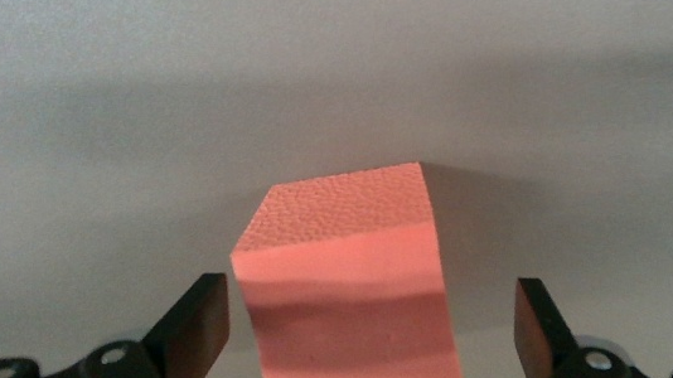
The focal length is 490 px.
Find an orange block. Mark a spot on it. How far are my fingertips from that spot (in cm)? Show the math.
Where the fingertips would meet: pixel (372, 302), depth: about 16.4 cm
Orange block: pixel (350, 294), depth: about 13.7 cm
Ahead = object depth - fingertip depth = 13.7 - 16.4 = -2.7 cm
Right of the fingertips: about -0.4 cm
Down from the fingertips: about -1.3 cm
Distance = sqrt(ahead^2 + right^2 + down^2) = sqrt((-2.7)^2 + (-0.4)^2 + (-1.3)^2) = 3.0 cm
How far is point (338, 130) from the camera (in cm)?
18.8
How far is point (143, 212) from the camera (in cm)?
19.2
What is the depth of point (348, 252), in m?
0.13
